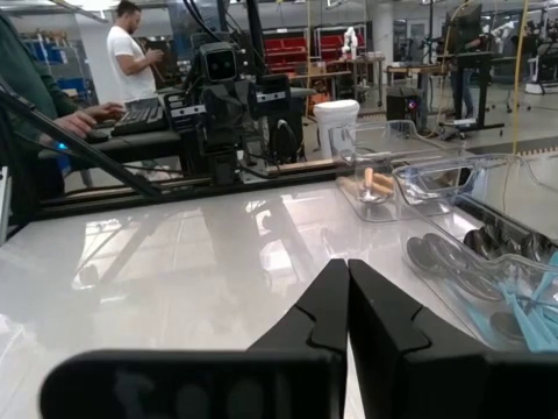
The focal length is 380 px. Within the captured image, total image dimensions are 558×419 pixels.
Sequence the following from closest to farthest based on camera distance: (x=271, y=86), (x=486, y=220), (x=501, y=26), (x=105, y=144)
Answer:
(x=486, y=220)
(x=271, y=86)
(x=105, y=144)
(x=501, y=26)

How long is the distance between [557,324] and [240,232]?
415 millimetres

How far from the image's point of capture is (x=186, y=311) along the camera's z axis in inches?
16.07

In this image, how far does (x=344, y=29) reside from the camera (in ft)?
14.903

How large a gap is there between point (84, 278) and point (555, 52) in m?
6.363

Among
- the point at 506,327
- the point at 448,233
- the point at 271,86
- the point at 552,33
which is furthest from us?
the point at 552,33

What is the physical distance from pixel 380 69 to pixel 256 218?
15.361ft

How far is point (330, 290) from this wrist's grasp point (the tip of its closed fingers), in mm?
28

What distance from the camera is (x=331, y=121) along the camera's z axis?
3.514 metres

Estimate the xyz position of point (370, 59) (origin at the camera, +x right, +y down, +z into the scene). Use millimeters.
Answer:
(1139, -1854, 4589)

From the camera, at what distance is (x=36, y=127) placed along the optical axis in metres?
0.664

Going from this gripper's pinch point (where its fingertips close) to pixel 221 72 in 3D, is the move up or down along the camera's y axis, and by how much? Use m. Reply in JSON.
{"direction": "up", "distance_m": 0.222}

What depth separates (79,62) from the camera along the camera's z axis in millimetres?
4249

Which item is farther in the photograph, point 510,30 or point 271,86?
point 510,30

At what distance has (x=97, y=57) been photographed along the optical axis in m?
4.243

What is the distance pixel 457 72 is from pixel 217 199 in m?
4.186

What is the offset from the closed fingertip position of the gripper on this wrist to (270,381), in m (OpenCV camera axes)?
(-0.021, -0.004, -0.074)

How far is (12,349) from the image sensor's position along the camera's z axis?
38.4 centimetres

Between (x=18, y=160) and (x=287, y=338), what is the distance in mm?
779

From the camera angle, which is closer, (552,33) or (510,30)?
(510,30)

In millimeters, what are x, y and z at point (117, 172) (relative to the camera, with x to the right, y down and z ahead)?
(-292, -67, 712)

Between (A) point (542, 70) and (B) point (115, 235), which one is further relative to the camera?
(A) point (542, 70)

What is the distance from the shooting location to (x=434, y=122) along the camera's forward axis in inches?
183.20

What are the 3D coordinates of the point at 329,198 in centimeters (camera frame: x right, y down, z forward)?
(9.2, -2.0, 67.3)

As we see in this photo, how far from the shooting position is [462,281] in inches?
15.33

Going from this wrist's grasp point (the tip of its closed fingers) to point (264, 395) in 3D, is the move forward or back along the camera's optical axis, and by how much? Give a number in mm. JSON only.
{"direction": "back", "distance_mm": 74}

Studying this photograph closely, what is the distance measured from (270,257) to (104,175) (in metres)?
0.540
